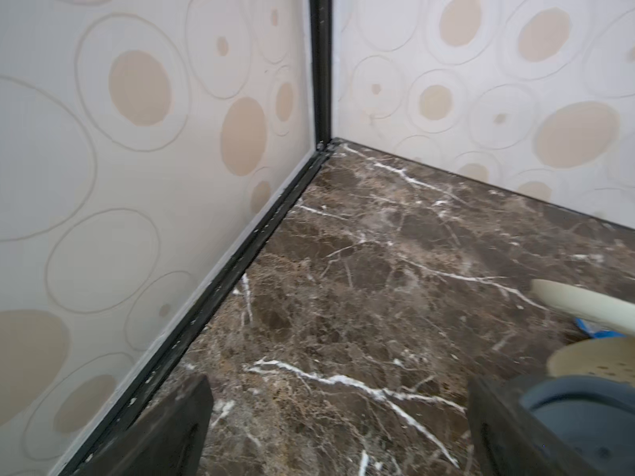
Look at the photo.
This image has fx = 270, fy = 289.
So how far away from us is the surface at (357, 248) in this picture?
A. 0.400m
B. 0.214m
A
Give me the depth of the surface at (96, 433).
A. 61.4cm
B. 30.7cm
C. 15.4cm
B
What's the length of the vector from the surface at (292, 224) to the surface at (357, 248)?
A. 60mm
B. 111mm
B
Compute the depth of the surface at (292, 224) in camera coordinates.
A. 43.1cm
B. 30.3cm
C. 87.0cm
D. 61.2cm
A
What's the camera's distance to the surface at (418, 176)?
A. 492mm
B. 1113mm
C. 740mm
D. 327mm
A
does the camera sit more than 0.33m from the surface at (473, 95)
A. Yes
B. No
A
